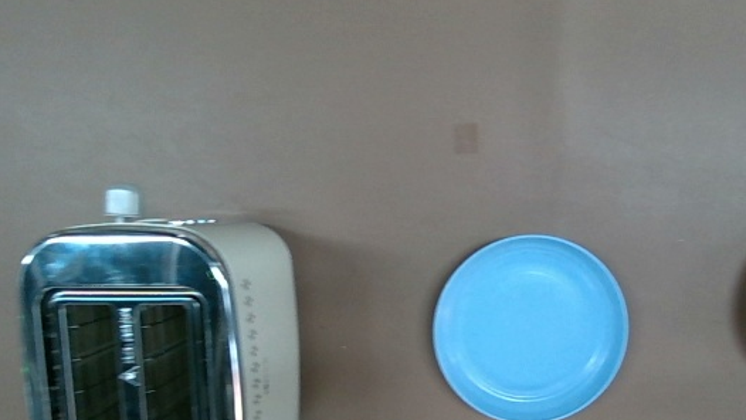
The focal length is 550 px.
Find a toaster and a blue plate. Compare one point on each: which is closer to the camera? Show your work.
Toaster: pixel (162, 335), depth ≈ 40.6 cm
Blue plate: pixel (531, 311), depth ≈ 57.8 cm
Depths: 40.6 < 57.8
Closer to the camera: toaster
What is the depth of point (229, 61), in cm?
53.8
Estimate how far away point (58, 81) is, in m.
0.535
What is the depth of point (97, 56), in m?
0.533
